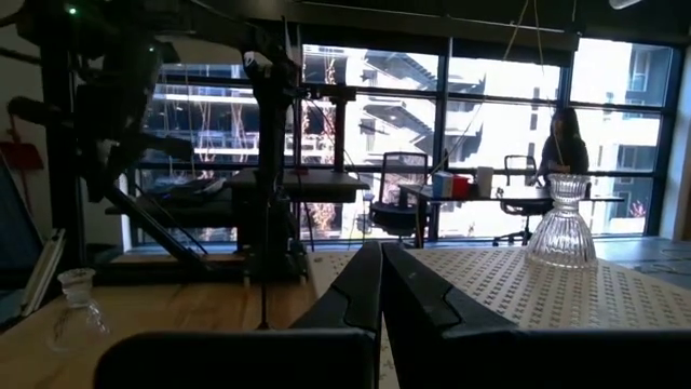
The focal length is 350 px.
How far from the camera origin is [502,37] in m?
3.65

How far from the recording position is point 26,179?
2.63 m

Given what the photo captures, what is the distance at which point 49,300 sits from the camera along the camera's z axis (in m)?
0.57

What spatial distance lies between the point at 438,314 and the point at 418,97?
3.86 metres

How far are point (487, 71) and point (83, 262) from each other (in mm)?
4039

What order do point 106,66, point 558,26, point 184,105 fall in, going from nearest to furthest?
point 106,66 < point 184,105 < point 558,26

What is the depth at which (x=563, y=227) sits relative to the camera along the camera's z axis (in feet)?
1.17

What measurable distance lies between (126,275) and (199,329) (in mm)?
262

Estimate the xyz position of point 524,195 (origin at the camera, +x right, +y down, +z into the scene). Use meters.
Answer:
(1.368, -0.001, 2.743)

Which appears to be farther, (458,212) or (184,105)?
(458,212)

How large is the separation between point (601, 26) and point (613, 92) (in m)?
0.78

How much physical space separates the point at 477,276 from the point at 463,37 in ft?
12.55

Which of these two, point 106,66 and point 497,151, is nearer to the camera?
point 106,66

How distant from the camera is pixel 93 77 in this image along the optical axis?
38.4 centimetres

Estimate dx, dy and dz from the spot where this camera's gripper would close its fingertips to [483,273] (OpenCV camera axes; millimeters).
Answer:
(114, 56, 219)

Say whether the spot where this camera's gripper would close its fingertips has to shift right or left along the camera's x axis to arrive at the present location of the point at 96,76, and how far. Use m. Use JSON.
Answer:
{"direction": "left", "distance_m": 0.295}

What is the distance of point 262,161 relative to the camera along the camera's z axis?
0.66 m

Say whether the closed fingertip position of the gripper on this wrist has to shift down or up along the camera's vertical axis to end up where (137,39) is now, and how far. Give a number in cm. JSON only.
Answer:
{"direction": "up", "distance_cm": 20.5}

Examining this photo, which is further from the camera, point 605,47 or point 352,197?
point 605,47

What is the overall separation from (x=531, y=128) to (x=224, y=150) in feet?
11.30

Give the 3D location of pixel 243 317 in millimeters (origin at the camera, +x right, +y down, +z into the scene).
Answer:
(-171, 192, 545)

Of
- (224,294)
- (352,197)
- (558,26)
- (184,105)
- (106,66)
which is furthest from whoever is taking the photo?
(558,26)

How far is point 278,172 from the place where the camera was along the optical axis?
66.6cm

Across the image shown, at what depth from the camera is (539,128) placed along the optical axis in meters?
4.02

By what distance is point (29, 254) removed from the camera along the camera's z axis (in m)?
0.68

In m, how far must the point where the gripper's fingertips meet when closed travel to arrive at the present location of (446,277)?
0.23

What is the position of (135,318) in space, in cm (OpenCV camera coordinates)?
(-33.3, 18.9, 52.9)
